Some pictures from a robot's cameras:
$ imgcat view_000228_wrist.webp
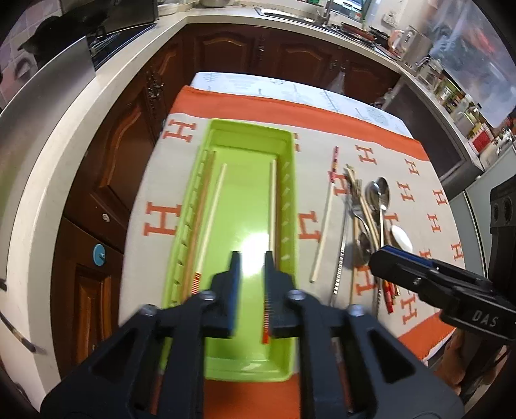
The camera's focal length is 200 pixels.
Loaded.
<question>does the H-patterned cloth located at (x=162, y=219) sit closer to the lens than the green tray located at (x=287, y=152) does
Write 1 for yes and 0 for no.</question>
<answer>1</answer>
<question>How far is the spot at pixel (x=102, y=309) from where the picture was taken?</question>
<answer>22.7 cm.</answer>
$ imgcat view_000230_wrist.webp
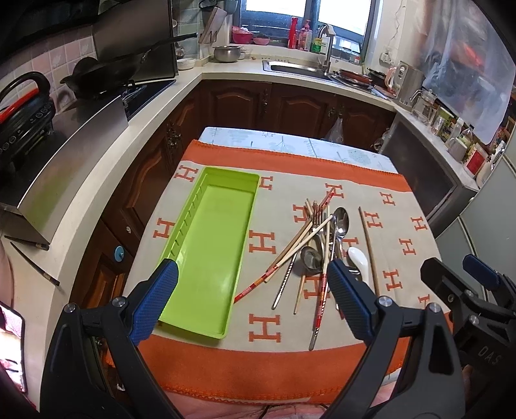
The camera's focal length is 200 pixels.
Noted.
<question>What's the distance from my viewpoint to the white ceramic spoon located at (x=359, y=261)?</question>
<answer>30.8 cm.</answer>
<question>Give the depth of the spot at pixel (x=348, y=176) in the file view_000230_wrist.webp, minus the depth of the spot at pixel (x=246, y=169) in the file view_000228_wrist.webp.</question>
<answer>21.5 cm.</answer>
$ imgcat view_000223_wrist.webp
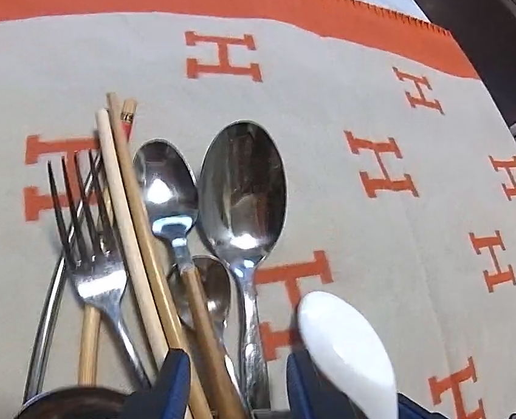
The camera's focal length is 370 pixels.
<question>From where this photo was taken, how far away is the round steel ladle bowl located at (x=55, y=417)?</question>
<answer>8.7 cm.</answer>
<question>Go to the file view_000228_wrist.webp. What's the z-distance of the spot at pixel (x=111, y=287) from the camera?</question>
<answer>27.1 cm.</answer>
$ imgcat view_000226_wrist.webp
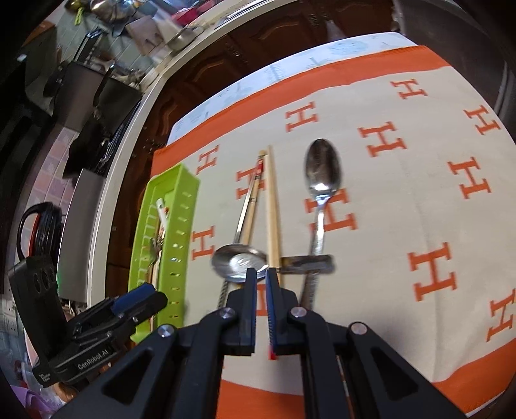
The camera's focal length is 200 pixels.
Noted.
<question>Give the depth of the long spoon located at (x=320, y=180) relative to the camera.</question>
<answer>18.8 cm.</answer>
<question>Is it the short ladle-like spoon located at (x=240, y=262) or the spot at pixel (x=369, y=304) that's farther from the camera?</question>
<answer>The short ladle-like spoon located at (x=240, y=262).</answer>
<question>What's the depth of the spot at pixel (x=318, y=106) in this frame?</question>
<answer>23.5 cm.</answer>
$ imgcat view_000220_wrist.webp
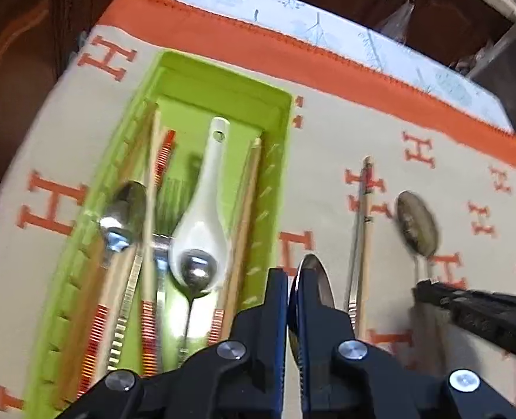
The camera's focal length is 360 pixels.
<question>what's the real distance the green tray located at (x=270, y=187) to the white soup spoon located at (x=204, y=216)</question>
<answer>5.1 cm.</answer>
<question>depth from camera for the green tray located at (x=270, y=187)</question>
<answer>25.3 cm.</answer>
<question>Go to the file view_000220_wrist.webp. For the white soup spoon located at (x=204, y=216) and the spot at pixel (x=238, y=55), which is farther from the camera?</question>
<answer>The spot at pixel (x=238, y=55).</answer>
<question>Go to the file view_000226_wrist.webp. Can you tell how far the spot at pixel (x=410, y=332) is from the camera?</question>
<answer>11.1 cm.</answer>
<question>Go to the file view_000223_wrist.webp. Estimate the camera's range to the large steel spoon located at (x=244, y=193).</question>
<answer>15.5 cm.</answer>
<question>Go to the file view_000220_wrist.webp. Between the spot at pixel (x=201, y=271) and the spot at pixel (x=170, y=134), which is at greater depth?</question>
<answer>The spot at pixel (x=170, y=134).</answer>
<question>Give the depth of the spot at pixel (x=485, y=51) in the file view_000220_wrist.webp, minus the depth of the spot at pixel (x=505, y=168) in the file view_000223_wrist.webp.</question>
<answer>63.0 cm.</answer>
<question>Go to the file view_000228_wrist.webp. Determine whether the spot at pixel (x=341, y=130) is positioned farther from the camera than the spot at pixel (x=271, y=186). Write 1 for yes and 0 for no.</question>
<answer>1</answer>
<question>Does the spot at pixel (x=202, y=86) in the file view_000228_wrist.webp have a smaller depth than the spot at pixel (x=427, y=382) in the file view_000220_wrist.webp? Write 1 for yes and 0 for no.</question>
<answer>0</answer>
